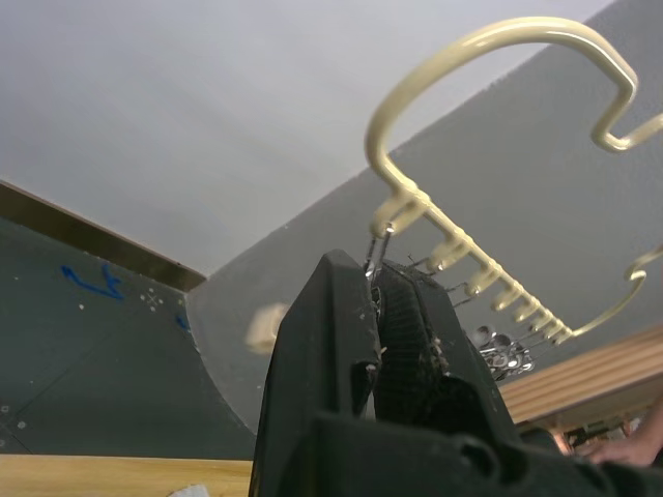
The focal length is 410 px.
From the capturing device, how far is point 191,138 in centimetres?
80.1

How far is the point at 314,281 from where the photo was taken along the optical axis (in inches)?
3.12

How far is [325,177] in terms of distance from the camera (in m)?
0.948

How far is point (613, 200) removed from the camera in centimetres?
69.3

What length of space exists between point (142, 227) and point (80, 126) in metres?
0.255

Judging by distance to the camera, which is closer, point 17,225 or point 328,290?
point 328,290

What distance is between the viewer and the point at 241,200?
0.939 meters

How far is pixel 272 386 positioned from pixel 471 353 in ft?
0.109

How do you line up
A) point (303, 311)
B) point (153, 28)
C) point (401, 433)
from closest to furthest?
point (401, 433) < point (303, 311) < point (153, 28)

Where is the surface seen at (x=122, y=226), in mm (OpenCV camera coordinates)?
(-460, -49, 901)

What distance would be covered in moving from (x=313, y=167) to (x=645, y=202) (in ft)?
2.038

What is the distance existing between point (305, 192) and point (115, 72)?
17.47 inches

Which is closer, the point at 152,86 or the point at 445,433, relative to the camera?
the point at 445,433

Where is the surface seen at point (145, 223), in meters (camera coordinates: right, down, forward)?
(-0.415, -0.056, 0.913)

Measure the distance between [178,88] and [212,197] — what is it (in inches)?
9.91

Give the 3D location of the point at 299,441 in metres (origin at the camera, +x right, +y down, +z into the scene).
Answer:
(-0.004, 0.028, 0.058)

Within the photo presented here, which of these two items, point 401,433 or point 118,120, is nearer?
point 401,433

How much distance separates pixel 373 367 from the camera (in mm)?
63

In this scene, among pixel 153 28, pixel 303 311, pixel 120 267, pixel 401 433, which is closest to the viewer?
pixel 401 433

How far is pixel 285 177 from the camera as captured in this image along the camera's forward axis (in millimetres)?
921

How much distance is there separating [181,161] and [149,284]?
1.426ft

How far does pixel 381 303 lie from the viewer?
8.4 cm

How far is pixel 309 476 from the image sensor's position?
4.9 centimetres
